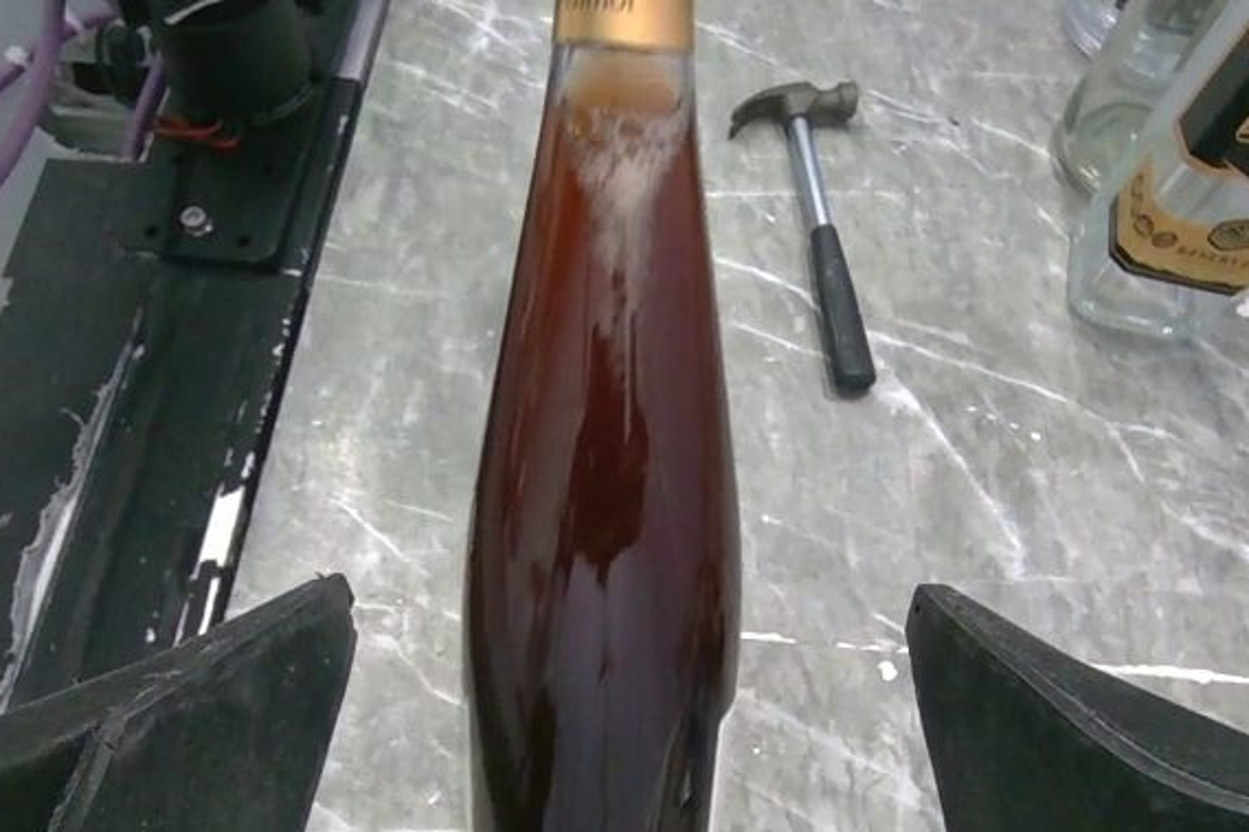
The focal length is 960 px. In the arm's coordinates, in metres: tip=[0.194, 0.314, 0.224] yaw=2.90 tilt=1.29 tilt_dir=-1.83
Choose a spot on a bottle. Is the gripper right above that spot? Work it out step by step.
Bottle: pixel (602, 556)
Going straight down, the gripper lands at: (614, 705)
Gap right in the picture ~ -0.004 m
Gap up in the picture ~ 0.029 m
Picture right, in the arm's axes = (cos(yaw), sin(yaw)) = (cos(2.90), sin(2.90)) = (-0.971, 0.239)
Picture up, in the arm's axes = (-sin(yaw), cos(yaw)) = (-0.239, -0.971)
Move = gap right * picture right + gap up * picture up = -0.004 * (-0.971, 0.239) + 0.029 * (-0.239, -0.971) = (-0.003, -0.029) m
Target = tip + move = (0.194, 0.314) + (-0.003, -0.029) = (0.191, 0.285) m
Length of the move = sqrt((-0.003)**2 + (-0.029)**2) = 0.029 m
Lined up (within 0.02 m)? 0.029 >= 0.02, so no
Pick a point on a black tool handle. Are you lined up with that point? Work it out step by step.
Black tool handle: pixel (841, 325)
Going straight down, the gripper lands at: (614, 705)
Gap right in the picture ~ 0.097 m
Gap up in the picture ~ 0.191 m
Picture right, in the arm's axes = (cos(yaw), sin(yaw)) = (cos(2.90), sin(2.90)) = (-0.971, 0.239)
Picture up, in the arm's axes = (-sin(yaw), cos(yaw)) = (-0.239, -0.971)
Move = gap right * picture right + gap up * picture up = 0.097 * (-0.971, 0.239) + 0.191 * (-0.239, -0.971) = (-0.140, -0.162) m
Target = tip + move = (0.194, 0.314) + (-0.140, -0.162) = (0.054, 0.152) m
Length of the move = sqrt((-0.140)**2 + (-0.162)**2) = 0.214 m
Lined up (within 0.02 m)? 0.214 >= 0.02, so no
